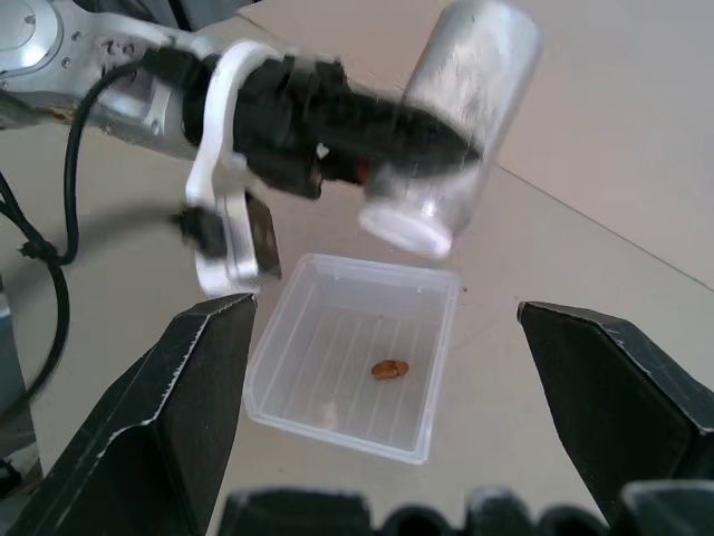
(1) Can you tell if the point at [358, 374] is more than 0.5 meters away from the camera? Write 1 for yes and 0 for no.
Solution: 0
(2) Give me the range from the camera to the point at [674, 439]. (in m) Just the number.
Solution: 0.060
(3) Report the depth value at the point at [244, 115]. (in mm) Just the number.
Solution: 186
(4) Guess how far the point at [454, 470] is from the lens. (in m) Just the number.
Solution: 0.238
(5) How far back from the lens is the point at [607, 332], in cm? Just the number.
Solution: 7.5
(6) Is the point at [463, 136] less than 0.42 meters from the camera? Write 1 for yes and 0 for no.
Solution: 1
